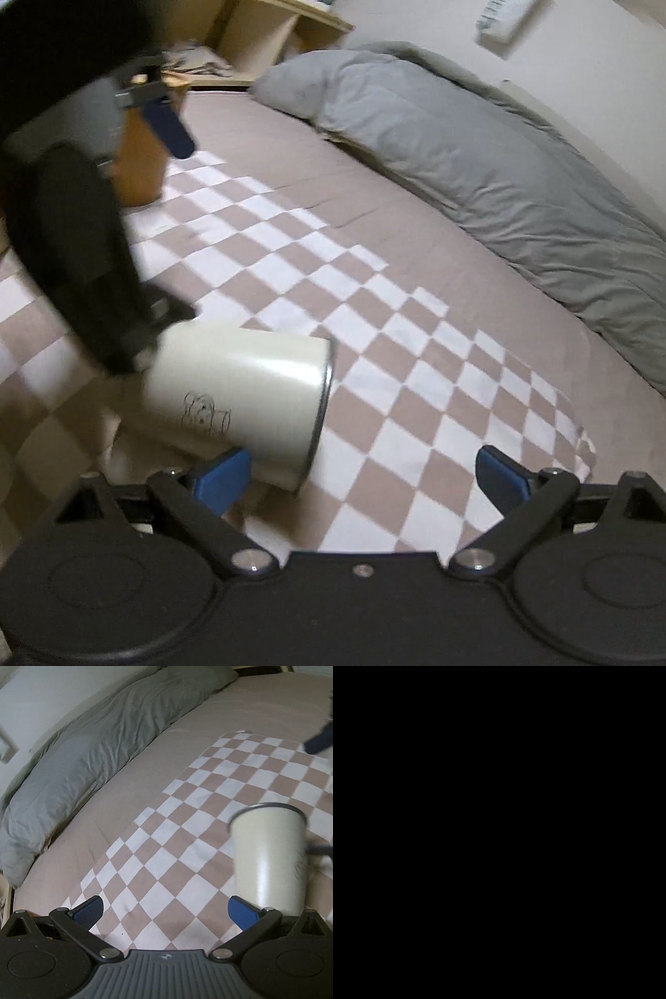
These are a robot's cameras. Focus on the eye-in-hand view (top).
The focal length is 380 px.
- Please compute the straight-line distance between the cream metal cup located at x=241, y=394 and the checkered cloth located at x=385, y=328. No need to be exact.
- Approximately 8 inches
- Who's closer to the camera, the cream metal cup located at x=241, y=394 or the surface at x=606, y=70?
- The cream metal cup located at x=241, y=394
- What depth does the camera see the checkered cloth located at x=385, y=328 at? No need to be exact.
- Approximately 13 inches
